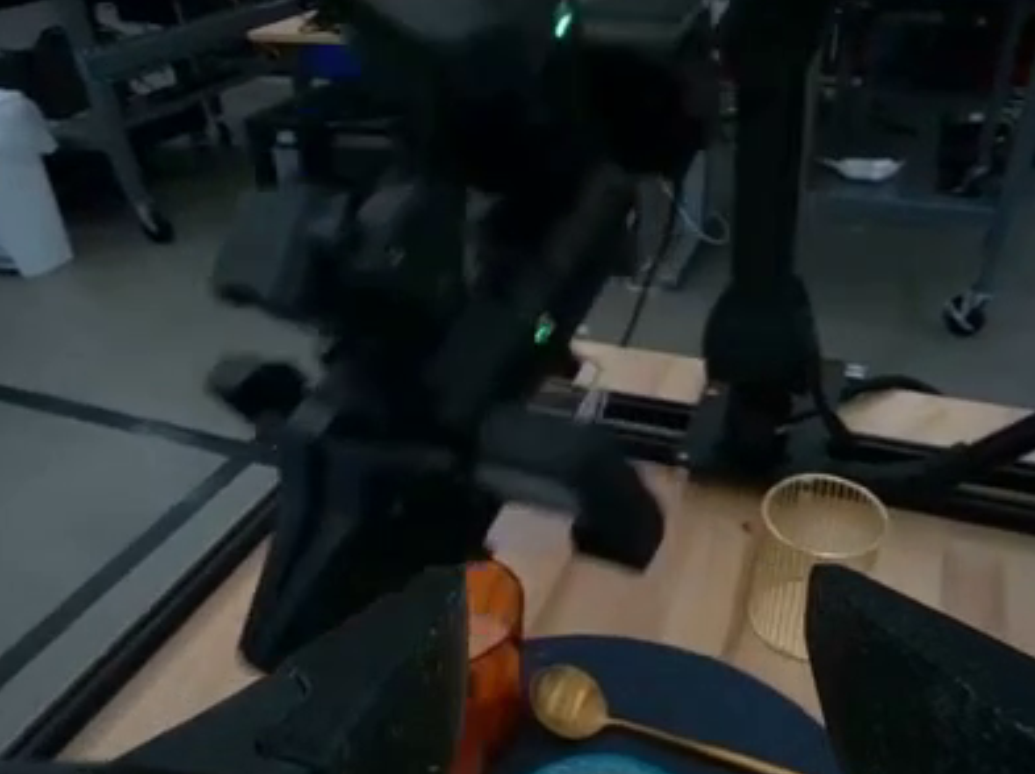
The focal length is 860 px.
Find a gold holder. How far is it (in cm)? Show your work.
Location: (820, 512)
Endpoints: (752, 627), (849, 482)
Size in the image = sqrt((849 - 752)**2 + (627 - 482)**2) = 174 px
True size ~ 12.3 cm
Depth = focal length * true size / size in the image = 860 * 12.3 / 174 = 60.8 cm
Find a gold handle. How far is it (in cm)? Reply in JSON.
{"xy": [715, 754], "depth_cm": 53.2}
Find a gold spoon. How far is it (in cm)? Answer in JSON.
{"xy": [567, 704], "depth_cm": 54.4}
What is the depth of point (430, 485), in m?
0.251
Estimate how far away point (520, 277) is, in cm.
27.3
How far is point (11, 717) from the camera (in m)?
1.631
